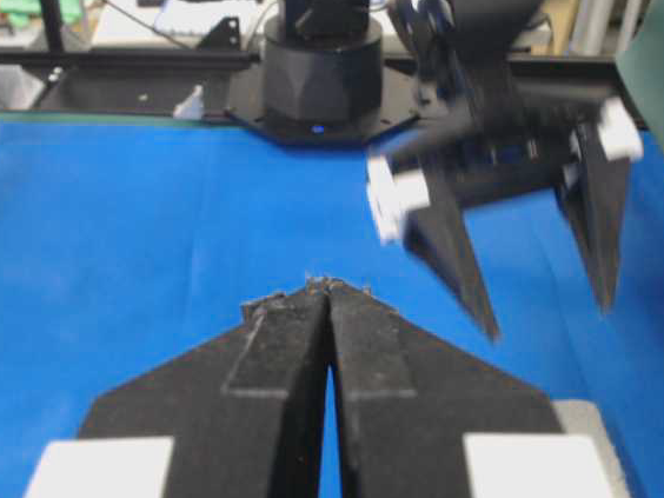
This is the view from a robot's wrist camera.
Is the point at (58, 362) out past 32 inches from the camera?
No
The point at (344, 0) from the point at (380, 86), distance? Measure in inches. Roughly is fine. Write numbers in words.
Five inches
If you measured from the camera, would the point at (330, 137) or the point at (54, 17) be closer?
The point at (330, 137)
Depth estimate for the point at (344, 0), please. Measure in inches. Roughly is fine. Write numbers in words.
Twenty-eight inches
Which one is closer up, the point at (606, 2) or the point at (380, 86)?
The point at (380, 86)
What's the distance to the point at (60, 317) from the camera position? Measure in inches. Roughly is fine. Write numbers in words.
Twenty-two inches
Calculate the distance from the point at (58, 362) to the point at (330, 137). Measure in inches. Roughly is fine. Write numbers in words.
Fourteen inches
